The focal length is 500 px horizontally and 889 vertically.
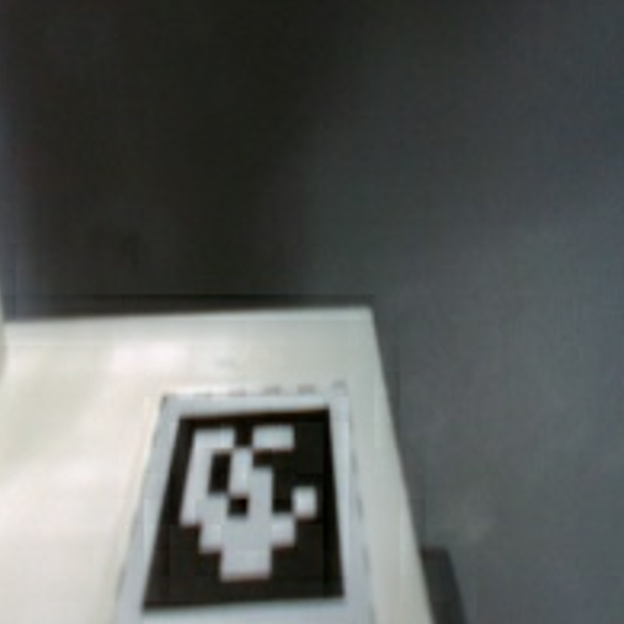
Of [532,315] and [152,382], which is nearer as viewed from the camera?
[152,382]

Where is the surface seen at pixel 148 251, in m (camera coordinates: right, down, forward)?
(-0.043, -0.009, 0.131)

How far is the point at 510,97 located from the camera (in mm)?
120

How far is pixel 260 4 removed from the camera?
11.6 centimetres

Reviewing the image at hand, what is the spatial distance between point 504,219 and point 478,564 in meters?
0.06

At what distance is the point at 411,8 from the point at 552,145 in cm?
3.9

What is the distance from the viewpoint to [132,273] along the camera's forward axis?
13.3cm

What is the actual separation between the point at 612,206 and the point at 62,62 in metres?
0.13

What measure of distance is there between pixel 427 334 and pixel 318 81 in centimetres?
4.7

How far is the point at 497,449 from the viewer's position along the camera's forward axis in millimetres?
143

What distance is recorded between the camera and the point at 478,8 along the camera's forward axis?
11.5 cm

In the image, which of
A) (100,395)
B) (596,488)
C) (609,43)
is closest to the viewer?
(100,395)

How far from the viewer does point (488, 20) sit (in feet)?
0.38

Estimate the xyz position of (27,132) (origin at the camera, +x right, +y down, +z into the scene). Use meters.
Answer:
(-0.070, -0.025, 0.124)

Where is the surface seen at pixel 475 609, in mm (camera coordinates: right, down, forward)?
(50, 51, 156)

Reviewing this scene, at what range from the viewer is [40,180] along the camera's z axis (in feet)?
0.42

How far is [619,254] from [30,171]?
0.486ft

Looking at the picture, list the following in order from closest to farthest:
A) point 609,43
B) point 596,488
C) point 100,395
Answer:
point 100,395, point 609,43, point 596,488

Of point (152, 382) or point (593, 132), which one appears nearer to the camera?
point (152, 382)

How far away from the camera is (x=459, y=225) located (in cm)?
12.8

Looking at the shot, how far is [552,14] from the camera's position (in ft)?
0.38

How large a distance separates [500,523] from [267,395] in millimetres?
95
